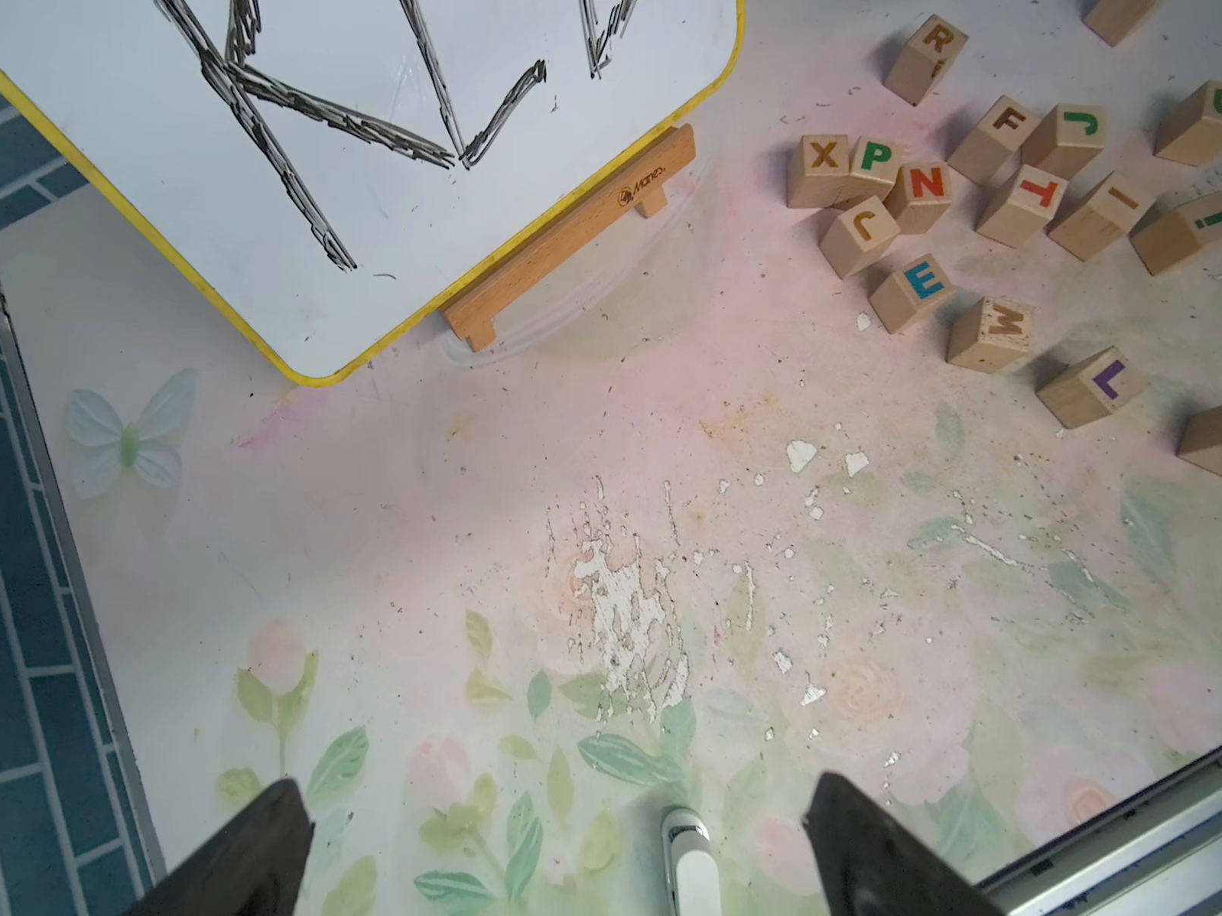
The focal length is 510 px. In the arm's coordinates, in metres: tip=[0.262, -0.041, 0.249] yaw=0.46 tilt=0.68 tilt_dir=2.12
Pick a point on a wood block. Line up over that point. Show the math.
Wood block: at (1100, 384)
Going straight down, the gripper lands at: (584, 658)
Offset right in the image ≈ 0.310 m
Offset up in the image ≈ 0.151 m
Image right, in the arm's axes = (cos(yaw), sin(yaw)) = (cos(0.46), sin(0.46)) = (0.896, 0.444)
Image up, in the arm's axes = (-sin(yaw), cos(yaw)) = (-0.444, 0.896)
Move = offset right × image right + offset up × image up = 0.310 × (0.896, 0.444) + 0.151 × (-0.444, 0.896) = (0.211, 0.273) m
Target = tip + move = (0.262, -0.041) + (0.211, 0.273) = (0.473, 0.232) m
Length of the move = √(0.211² + 0.273²) = 0.345 m
Lined up before moving (within 0.02 m)? 0.345 ≥ 0.02, so no
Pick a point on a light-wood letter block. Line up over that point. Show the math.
Light-wood letter block: at (860, 234)
Going straight down, the gripper lands at: (584, 658)
Offset right in the image ≈ 0.183 m
Offset up in the image ≈ 0.251 m
Image right, in the arm's axes = (cos(yaw), sin(yaw)) = (cos(0.46), sin(0.46)) = (0.896, 0.444)
Image up, in the arm's axes = (-sin(yaw), cos(yaw)) = (-0.444, 0.896)
Move = offset right × image right + offset up × image up = 0.183 × (0.896, 0.444) + 0.251 × (-0.444, 0.896) = (0.053, 0.306) m
Target = tip + move = (0.262, -0.041) + (0.053, 0.306) = (0.315, 0.265) m
Length of the move = √(0.053² + 0.306²) = 0.311 m
Lined up before moving (within 0.02 m)? 0.311 ≥ 0.02, so no
